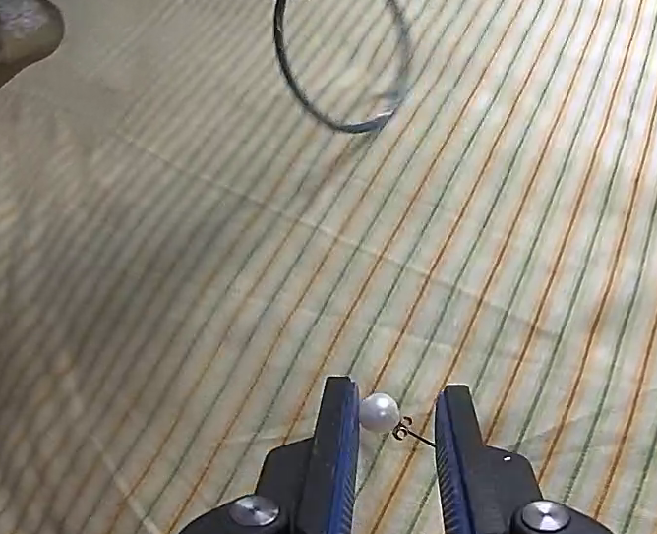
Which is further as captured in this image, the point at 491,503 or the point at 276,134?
the point at 276,134

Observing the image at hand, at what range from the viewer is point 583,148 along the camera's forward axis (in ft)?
0.684

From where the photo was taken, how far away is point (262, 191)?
0.773ft

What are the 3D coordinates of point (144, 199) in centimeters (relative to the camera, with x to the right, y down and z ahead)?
(-7.9, -2.8, 24.8)

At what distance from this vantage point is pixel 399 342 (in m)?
0.186

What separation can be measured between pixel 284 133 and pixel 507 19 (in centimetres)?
11.8

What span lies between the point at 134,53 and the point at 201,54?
47 mm

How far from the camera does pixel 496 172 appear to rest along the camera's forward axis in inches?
8.34

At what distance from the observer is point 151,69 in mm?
300

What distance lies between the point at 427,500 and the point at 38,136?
264mm

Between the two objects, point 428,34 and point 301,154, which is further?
point 428,34

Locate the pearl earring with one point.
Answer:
(381, 412)

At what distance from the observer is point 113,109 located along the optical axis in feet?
0.950

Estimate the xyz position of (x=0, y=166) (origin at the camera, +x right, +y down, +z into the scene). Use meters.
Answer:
(-0.178, -0.051, 0.290)

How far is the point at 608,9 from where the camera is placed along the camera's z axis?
0.249 metres

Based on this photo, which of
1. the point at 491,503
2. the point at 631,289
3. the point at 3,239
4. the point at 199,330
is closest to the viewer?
the point at 491,503

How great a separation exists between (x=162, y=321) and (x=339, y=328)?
67 millimetres

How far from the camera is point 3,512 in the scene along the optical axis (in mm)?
187
